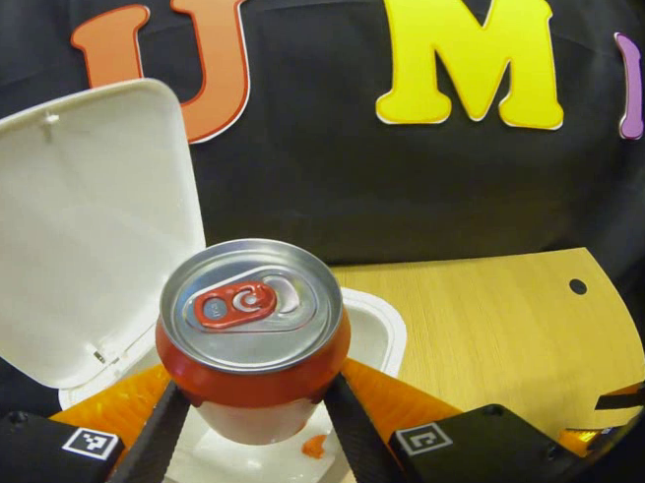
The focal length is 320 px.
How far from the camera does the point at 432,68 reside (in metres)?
0.346

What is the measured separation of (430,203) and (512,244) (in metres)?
0.258

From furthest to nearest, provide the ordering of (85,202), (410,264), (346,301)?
(410,264), (346,301), (85,202)

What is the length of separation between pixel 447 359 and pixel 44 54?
2.907ft

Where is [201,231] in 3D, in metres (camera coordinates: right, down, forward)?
(-0.099, -0.009, 0.244)

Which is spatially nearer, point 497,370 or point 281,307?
point 281,307

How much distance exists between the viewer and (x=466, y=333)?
48.2cm

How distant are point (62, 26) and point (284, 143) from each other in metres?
0.458

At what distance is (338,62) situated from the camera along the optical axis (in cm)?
34.8

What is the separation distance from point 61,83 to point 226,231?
418 millimetres

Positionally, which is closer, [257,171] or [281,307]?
[281,307]

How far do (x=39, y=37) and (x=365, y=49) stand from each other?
54.7 centimetres

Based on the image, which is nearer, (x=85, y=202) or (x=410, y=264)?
(x=85, y=202)

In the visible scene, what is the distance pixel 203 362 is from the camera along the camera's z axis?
8.0 centimetres

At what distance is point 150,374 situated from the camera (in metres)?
0.107

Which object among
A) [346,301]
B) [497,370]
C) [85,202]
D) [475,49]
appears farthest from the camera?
[497,370]

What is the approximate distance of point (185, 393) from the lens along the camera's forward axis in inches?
3.88

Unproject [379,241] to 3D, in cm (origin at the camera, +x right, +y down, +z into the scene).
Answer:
(10.0, 0.0, 54.2)

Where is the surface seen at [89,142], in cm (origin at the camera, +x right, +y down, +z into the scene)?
(-12.2, -6.1, 12.6)

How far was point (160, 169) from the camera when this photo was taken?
186 mm

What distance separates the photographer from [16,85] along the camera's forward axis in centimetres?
28.7

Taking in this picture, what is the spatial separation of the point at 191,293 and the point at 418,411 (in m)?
0.091

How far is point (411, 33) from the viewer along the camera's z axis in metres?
0.316
